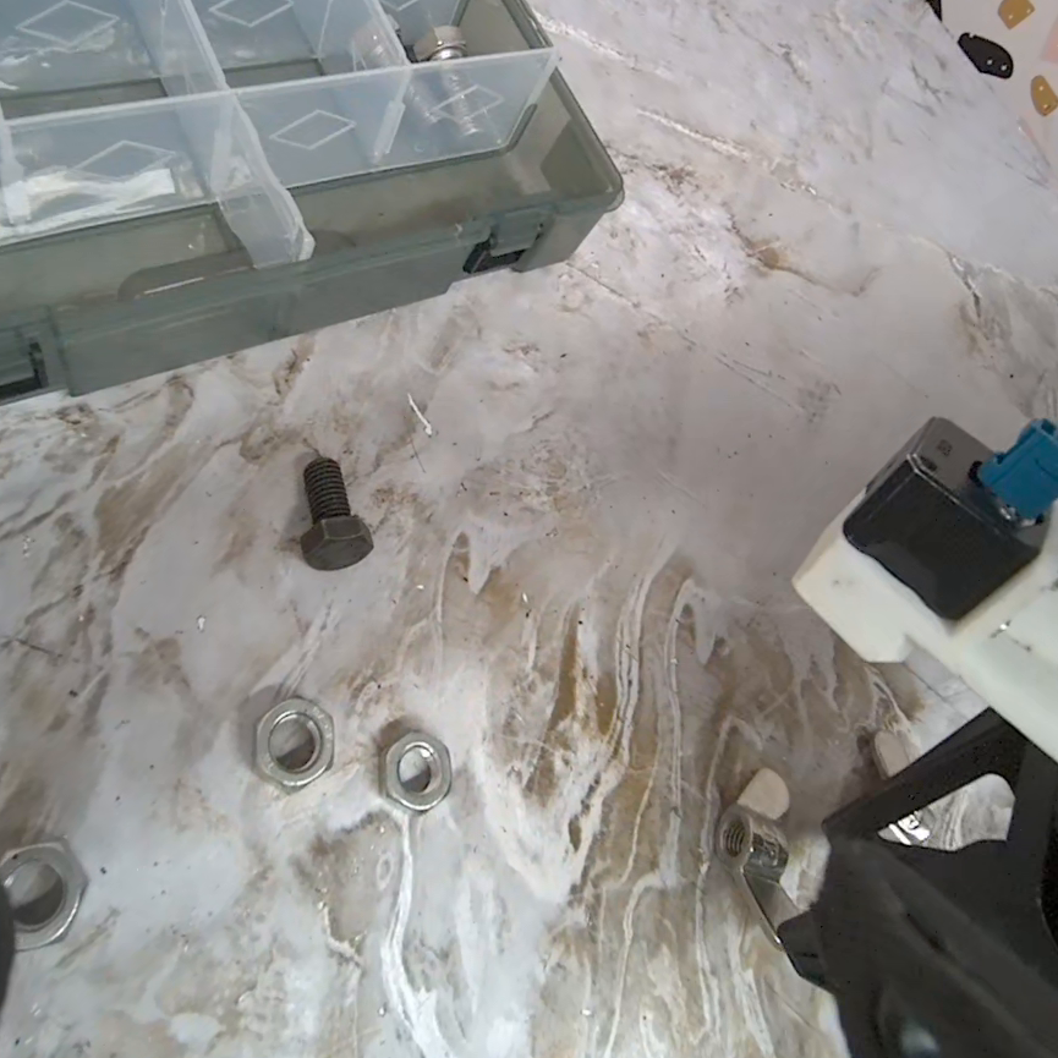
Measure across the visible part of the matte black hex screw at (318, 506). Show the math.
Physical size ~ 3.5 cm
Endpoints: (302, 472), (347, 566)
Size in the image = sqrt((347 - 302)**2 + (566 - 472)**2) = 104 px
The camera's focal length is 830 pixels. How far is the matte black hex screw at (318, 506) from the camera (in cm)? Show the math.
Distance from the camera = focal length * physical size / size in the image = 830 * 3.5 / 104 = 27.9 cm
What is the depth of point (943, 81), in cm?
53.7
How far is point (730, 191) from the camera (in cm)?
42.9
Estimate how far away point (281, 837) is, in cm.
24.9
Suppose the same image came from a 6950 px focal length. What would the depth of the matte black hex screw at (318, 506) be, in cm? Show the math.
Distance from the camera = focal length * physical size / size in the image = 6950 * 3.5 / 104 = 233.9 cm
